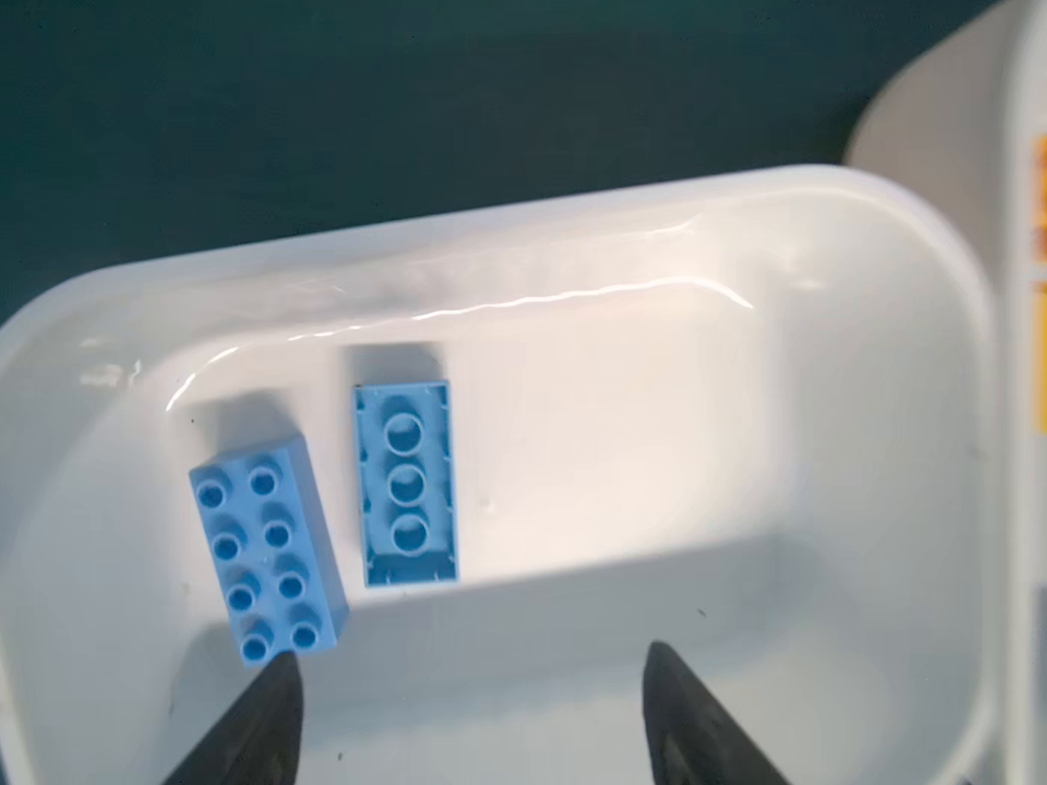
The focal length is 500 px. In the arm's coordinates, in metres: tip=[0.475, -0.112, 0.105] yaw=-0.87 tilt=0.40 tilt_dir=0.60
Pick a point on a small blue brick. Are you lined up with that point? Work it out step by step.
Small blue brick: at (256, 496)
Where the gripper would land: (453, 519)
Offset right in the image ≈ -0.061 m
Offset up in the image ≈ 0.013 m
Image right, in the arm's axes = (cos(yaw), sin(yaw)) = (cos(-0.87), sin(-0.87)) = (0.645, -0.764)
Image up, in the arm's axes = (-sin(yaw), cos(yaw)) = (0.764, 0.645)
Move = offset right * image right + offset up * image up = -0.061 * (0.645, -0.764) + 0.013 * (0.764, 0.645) = (-0.029, 0.055) m
New position = tip + move = (0.475, -0.112) + (-0.029, 0.055) = (0.446, -0.057) m
Length of the move = sqrt((-0.029)^2 + 0.055^2) = 0.062 m
Lined up (within 0.02 m)? 0.062 >= 0.02, so no
